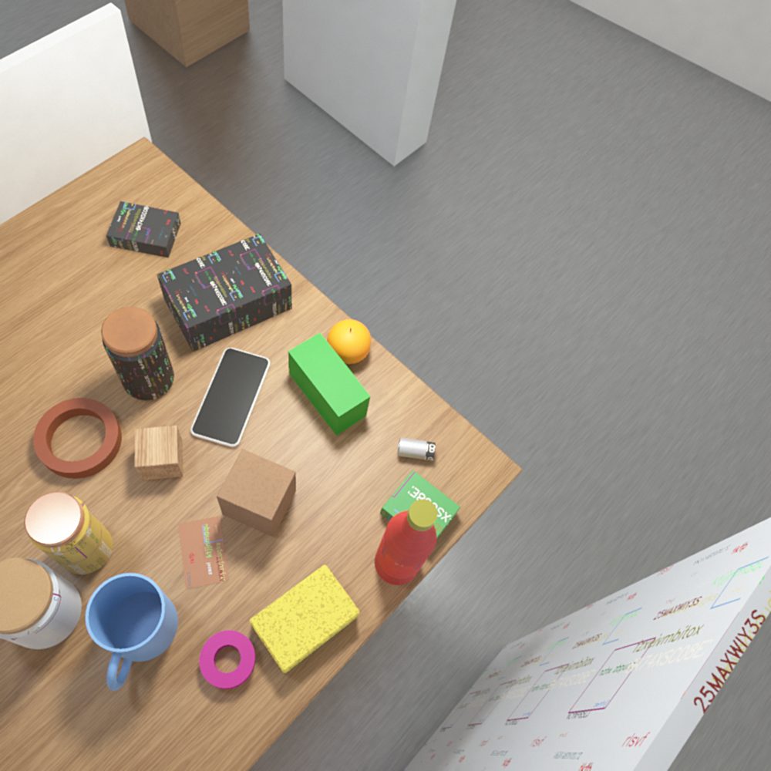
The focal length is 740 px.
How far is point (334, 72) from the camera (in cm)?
222.7
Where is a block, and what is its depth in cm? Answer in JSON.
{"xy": [158, 452], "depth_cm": 95.4}
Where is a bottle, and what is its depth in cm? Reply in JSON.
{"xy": [407, 543], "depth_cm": 81.9}
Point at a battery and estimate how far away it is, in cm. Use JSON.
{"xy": [416, 449], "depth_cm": 102.4}
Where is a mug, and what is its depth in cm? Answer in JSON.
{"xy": [130, 622], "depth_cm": 90.7}
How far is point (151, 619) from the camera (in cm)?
91.1
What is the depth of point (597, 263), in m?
2.246
